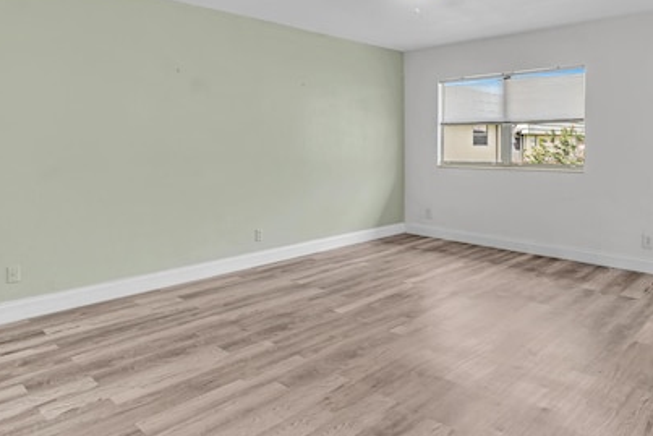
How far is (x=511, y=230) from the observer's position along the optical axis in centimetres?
564

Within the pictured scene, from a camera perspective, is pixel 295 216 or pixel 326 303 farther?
pixel 295 216

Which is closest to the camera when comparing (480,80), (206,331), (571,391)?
(571,391)

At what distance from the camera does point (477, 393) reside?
253 cm

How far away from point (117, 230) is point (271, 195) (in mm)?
1568

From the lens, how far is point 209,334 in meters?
3.42

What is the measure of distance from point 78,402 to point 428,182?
192 inches

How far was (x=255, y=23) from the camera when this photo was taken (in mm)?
4894

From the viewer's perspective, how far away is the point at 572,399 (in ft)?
7.96

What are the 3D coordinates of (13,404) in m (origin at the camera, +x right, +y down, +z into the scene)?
(-1.52, 0.90, 2.64)

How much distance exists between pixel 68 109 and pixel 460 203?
440 centimetres

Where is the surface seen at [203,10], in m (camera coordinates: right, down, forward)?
(-1.14, -1.95, 4.51)

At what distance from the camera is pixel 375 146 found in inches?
249

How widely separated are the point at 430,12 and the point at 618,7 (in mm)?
1725

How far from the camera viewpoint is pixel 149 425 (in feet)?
7.82

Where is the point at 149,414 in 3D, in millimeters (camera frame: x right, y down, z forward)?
(-821, 913, 2479)

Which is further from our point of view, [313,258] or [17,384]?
[313,258]

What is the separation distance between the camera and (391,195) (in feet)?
21.8

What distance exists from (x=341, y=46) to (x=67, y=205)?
3430 millimetres

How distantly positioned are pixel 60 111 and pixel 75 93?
179mm

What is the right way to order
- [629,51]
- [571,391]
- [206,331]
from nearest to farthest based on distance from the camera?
[571,391], [206,331], [629,51]

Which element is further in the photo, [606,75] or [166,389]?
[606,75]

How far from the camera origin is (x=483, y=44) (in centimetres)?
557
